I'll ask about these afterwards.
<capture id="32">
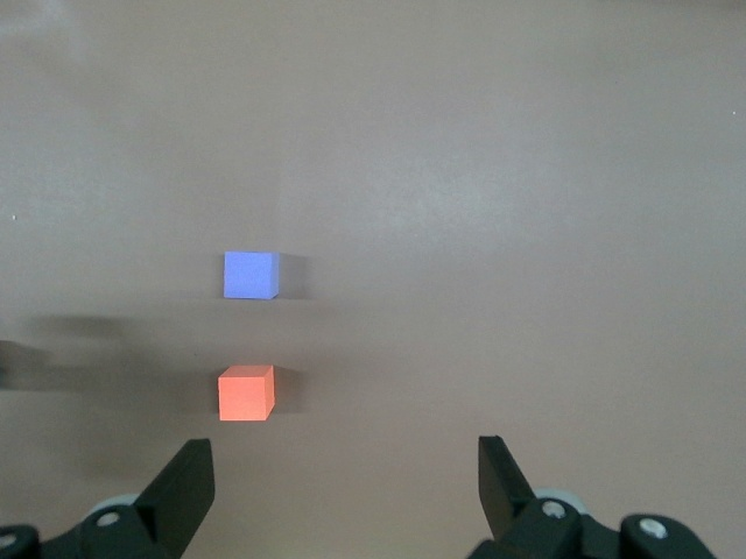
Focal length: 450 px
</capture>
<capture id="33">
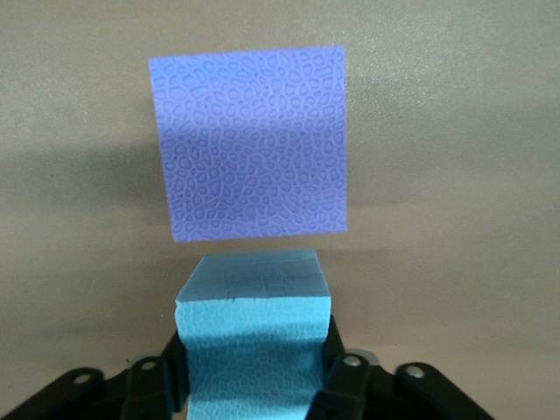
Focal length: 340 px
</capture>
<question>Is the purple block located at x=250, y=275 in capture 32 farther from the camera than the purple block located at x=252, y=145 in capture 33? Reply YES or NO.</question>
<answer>YES</answer>
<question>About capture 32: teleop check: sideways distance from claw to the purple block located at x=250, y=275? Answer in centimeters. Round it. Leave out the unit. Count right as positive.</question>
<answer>-15</answer>
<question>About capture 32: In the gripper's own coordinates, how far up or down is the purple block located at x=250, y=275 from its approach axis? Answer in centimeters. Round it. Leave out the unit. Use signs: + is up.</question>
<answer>+2</answer>
